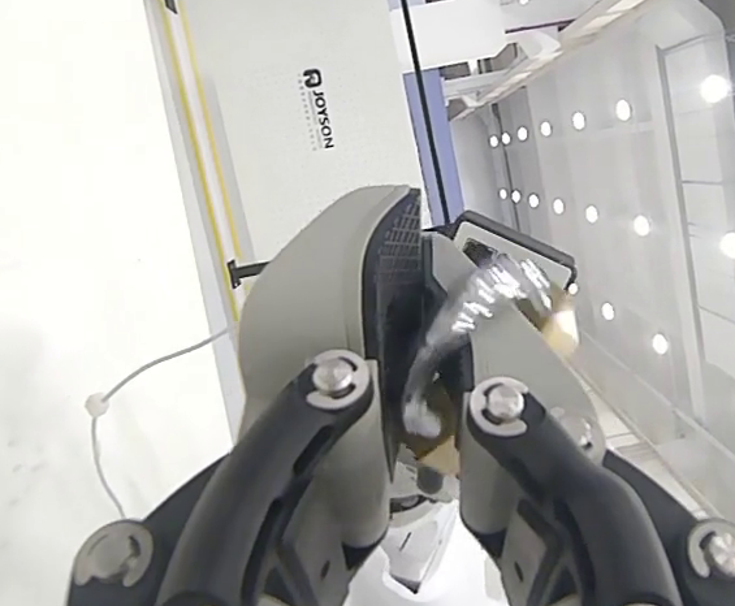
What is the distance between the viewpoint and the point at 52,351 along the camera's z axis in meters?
0.411

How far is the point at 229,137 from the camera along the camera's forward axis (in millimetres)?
3070

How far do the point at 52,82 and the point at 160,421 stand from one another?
28.7 centimetres

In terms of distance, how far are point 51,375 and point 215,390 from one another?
32.7 cm

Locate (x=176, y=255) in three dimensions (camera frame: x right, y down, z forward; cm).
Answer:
(-19.7, -5.0, 66.2)

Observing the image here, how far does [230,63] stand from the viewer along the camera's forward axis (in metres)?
2.966

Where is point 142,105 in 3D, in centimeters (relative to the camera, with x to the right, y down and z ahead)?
(-22.0, -19.3, 61.3)

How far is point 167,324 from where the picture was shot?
0.610m

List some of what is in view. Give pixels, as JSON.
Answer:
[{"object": "silvery shackle", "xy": [470, 312]}]

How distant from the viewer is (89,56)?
1.681 feet

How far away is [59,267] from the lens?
43.2 centimetres

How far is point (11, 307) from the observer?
373 millimetres

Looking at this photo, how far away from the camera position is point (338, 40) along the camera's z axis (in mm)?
2905
